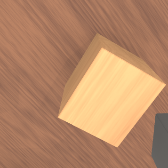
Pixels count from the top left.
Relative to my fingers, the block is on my right.
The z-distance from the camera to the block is 4 in.
